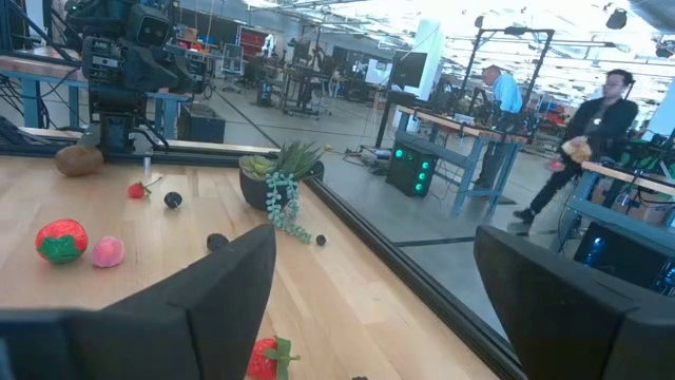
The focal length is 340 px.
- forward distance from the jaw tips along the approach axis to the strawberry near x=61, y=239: 19.8 cm
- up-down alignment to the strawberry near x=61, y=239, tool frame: down 10.8 cm
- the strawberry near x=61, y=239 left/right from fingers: left 28.0 cm
